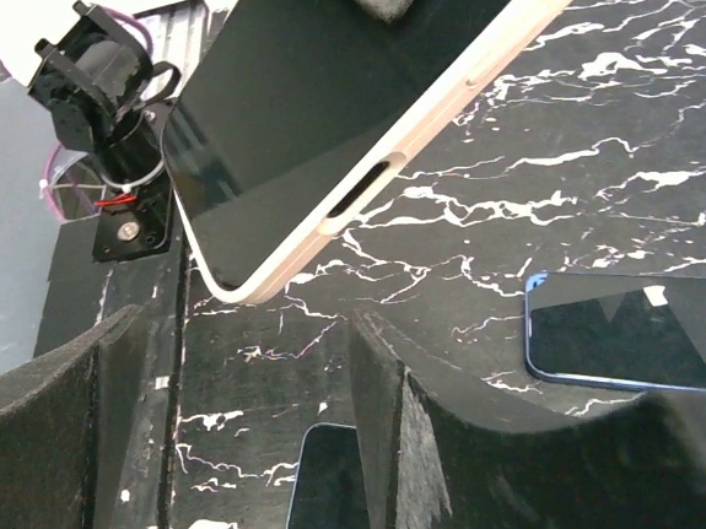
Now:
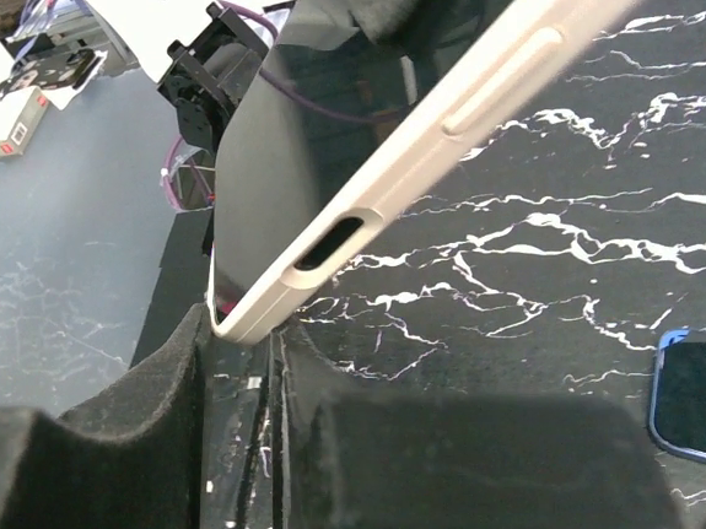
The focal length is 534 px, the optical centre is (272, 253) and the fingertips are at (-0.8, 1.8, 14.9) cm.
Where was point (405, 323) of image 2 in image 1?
[305, 302]
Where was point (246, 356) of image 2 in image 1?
[150, 357]
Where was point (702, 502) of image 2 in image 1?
[575, 417]
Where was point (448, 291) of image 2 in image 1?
[341, 267]
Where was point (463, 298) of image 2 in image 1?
[355, 272]
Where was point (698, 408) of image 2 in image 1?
[562, 337]
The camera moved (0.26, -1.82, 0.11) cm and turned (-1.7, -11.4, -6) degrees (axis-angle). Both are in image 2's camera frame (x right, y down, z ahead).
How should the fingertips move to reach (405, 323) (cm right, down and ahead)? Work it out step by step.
In image 1: (305, 302)
Lens distortion: small
With the camera's turn undone = (305, 302) rotated by (1.7, 11.4, 6) degrees = (409, 296)
Shift in y = 296 - 323 = -27 px
Pixels from centre = 296 - 253 = 43 px
Depth = (focal length × move down - pixels from centre × move ahead) / shift = (534 × (-1.82) - 43 × 0.11) / (-27) = (-971.88 - 4.73) / (-27) = -976.61 / (-27) = 36.2 cm
Right of the camera = (x - centre x) × depth / focal length = (405 - 272) × 36.2 / 534 = 9.0 cm
Down from the camera = (y - centre y) × depth / focal length = (323 - 253) × 36.2 / 534 = 4.7 cm
Offset = (right, down, depth) - fingertips = (9.0, 4.7, 36.2) - (-0.8, 1.8, 14.9) = (9.8, 2.9, 21.3) cm
Between the fingers? no
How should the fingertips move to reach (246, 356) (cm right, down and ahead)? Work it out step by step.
In image 1: (150, 357)
Lens distortion: small
With the camera's turn undone = (150, 357) rotated by (1.7, 11.4, 6) degrees = (249, 331)
Shift in y = 331 - 356 = -25 px
Pixels from centre = 331 - 253 = 78 px
Depth = (focal length × move down - pixels from centre × move ahead) / shift = (534 × (-1.82) - 78 × 0.11) / (-25) = (-971.88 - 8.58) / (-25) = -980.46 / (-25) = 39.2 cm
Right of the camera = (x - centre x) × depth / focal length = (246 - 272) × 39.2 / 534 = -1.9 cm
Down from the camera = (y - centre y) × depth / focal length = (356 - 253) × 39.2 / 534 = 7.6 cm
Offset = (right, down, depth) - fingertips = (-1.9, 7.6, 39.2) - (-0.8, 1.8, 14.9) = (-1.1, 5.8, 24.3) cm
Between the fingers? no
